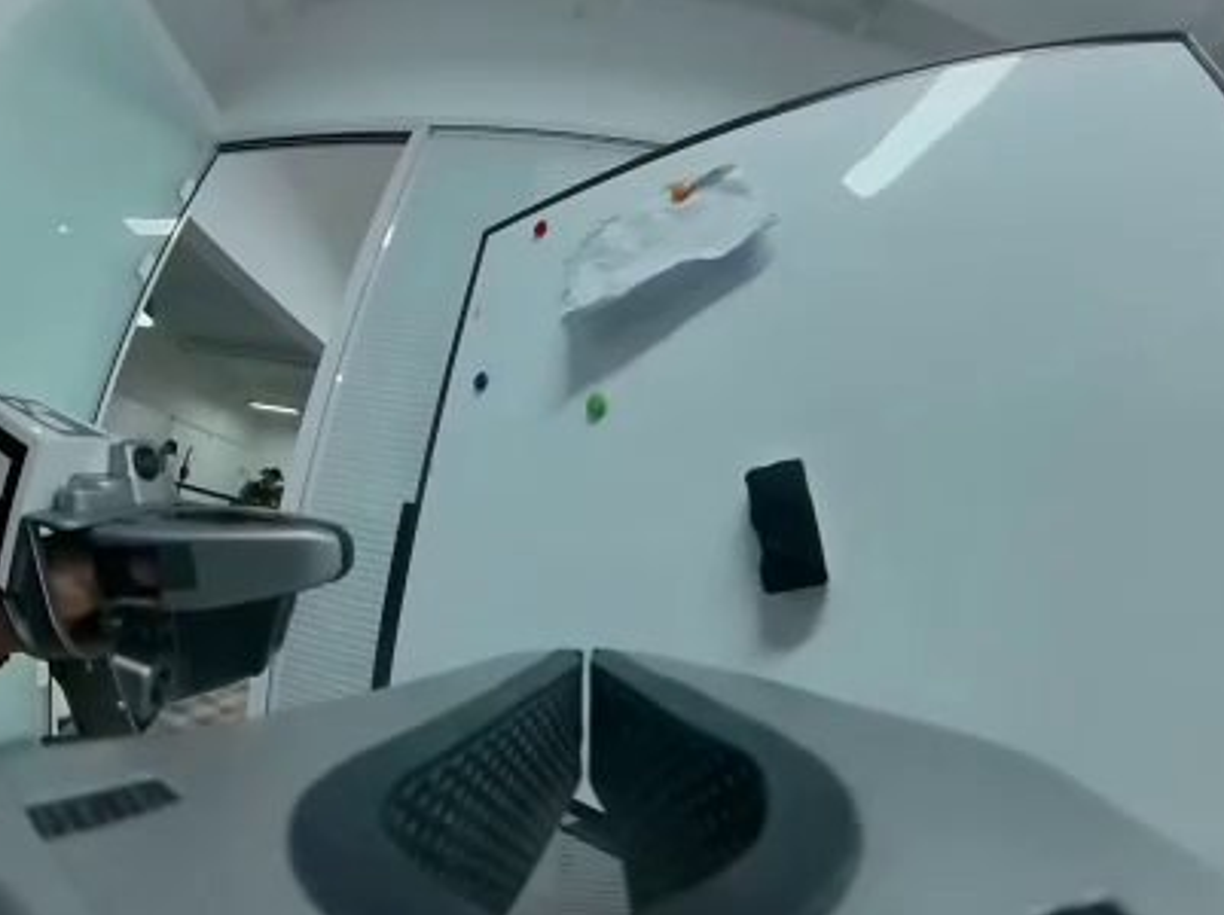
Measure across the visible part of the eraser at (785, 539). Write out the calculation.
Physical size ~ 10.8 cm
Endpoints: (771, 465), (796, 591)
Size in pixels = sqrt((796 - 771)**2 + (591 - 465)**2) = 128 px
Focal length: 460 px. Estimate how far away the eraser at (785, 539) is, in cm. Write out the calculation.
Depth = focal length * physical size / size in pixels = 460 * 10.8 / 128 = 38.8 cm
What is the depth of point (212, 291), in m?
2.20
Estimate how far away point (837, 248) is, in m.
0.44
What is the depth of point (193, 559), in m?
0.15
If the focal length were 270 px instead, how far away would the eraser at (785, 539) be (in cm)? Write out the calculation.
Depth = focal length * physical size / size in pixels = 270 * 10.8 / 128 = 22.8 cm
